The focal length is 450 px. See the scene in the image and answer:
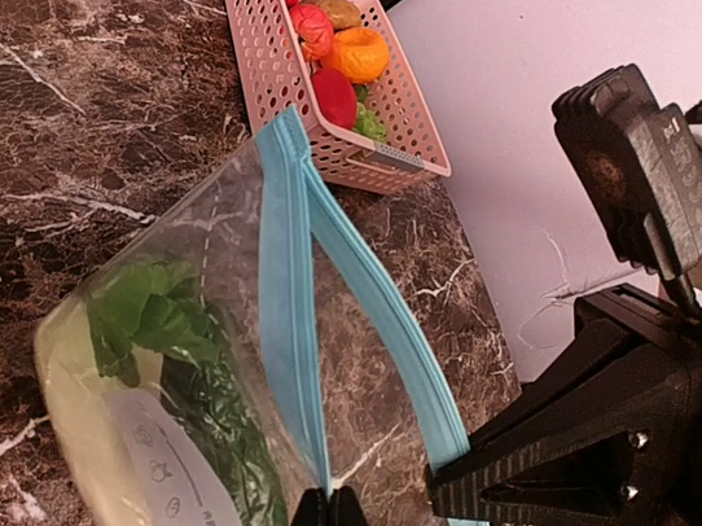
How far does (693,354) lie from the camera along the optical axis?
0.100 m

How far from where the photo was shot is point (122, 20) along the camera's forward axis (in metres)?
0.303

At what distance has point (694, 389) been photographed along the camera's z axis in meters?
0.094

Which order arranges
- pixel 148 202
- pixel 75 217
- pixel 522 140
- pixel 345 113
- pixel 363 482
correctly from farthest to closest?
pixel 522 140, pixel 345 113, pixel 363 482, pixel 148 202, pixel 75 217

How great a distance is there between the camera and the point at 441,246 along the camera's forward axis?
0.575m

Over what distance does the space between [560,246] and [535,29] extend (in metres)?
0.347

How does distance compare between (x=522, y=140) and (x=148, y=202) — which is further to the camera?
(x=522, y=140)

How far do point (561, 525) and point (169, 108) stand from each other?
35.5 cm

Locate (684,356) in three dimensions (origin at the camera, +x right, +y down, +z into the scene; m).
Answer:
(0.095, 0.026, 0.100)

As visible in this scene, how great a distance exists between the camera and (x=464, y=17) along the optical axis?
0.665 m

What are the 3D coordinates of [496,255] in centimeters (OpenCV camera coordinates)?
(23.9, -1.2, 70.5)

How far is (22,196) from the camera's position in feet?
0.682

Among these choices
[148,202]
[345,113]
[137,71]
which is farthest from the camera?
[345,113]

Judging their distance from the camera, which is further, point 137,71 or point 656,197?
point 137,71

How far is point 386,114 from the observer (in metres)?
0.513

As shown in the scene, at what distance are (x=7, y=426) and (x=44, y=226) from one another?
11.6 cm

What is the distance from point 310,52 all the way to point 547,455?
1.426ft

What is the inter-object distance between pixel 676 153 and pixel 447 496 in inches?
4.37

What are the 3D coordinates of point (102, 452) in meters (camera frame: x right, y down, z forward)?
(-0.105, 0.081, 0.157)

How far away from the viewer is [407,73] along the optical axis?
49.6cm

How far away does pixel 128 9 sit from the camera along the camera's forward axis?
0.312 meters

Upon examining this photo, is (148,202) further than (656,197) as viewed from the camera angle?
Yes

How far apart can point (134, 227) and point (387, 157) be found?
0.216 m
